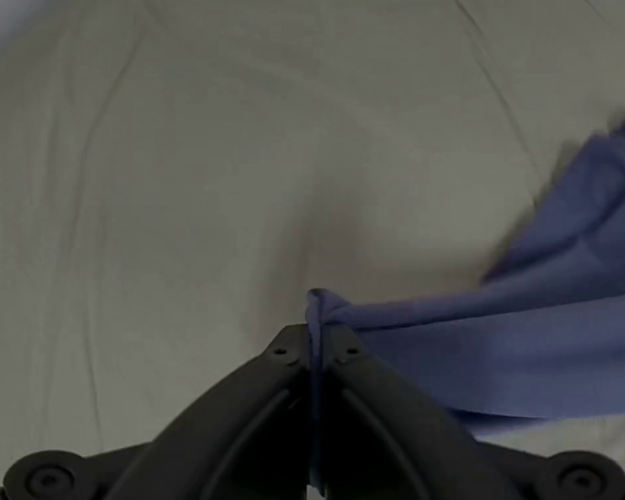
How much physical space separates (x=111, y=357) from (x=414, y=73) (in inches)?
15.42

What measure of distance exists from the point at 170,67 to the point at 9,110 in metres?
0.236

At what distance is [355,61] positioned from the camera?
380 millimetres

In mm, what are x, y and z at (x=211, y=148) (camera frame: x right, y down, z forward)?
(-92, -89, 322)

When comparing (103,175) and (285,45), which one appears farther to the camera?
(285,45)

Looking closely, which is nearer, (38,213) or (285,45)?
(38,213)

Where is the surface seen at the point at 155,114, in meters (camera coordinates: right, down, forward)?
(-0.163, -0.132, 0.346)

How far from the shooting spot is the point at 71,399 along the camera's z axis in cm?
22.3

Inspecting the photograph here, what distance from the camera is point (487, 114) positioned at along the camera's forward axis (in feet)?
1.101

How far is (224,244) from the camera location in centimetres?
27.8

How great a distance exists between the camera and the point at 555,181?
29.4cm

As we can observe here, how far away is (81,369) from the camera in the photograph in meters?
0.233

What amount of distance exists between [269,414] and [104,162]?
32.6 centimetres

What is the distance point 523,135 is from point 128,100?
0.419m

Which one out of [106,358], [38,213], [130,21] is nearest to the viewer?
[106,358]

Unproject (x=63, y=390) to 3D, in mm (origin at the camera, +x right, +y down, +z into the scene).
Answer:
(-174, 110, 225)

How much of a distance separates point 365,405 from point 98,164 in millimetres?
339

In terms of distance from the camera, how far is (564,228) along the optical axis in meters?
0.262

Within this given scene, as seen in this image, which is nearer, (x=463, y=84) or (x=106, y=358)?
(x=106, y=358)

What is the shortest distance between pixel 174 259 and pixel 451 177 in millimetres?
232

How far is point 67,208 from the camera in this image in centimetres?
29.5

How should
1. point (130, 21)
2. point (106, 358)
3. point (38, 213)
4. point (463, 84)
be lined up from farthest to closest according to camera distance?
point (130, 21) → point (463, 84) → point (38, 213) → point (106, 358)

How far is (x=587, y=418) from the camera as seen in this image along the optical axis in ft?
0.671
